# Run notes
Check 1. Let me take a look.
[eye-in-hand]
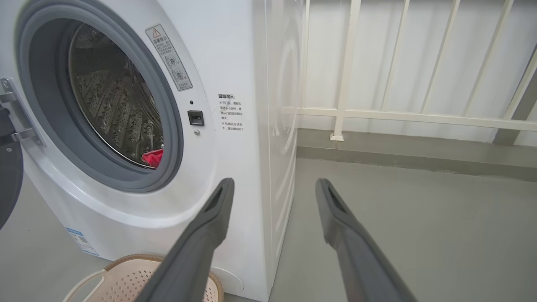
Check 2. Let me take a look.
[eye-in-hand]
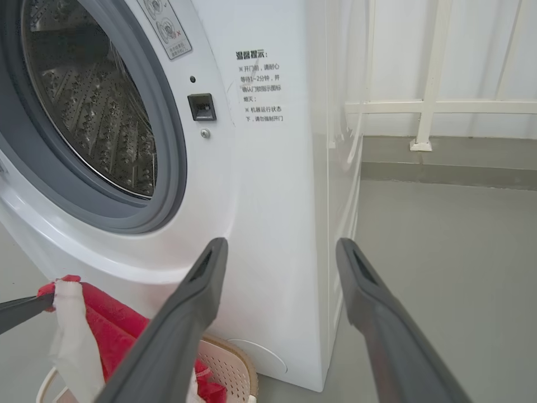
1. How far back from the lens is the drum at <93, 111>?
About 53.7 centimetres.
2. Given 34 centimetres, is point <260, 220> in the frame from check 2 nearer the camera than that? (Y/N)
Y
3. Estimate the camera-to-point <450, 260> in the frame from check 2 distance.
About 62.0 centimetres from the camera.
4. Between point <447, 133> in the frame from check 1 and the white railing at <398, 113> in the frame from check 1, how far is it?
That's roughly 36.4 centimetres.
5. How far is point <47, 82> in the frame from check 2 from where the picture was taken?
43.2 centimetres.
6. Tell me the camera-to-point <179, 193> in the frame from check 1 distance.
Its depth is about 37.7 centimetres.
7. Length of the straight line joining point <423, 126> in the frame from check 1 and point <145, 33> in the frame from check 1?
Close to 129.8 centimetres.
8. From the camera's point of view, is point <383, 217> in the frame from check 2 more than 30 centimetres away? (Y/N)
Y
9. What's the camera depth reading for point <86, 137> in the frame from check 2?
That's 50.8 centimetres.
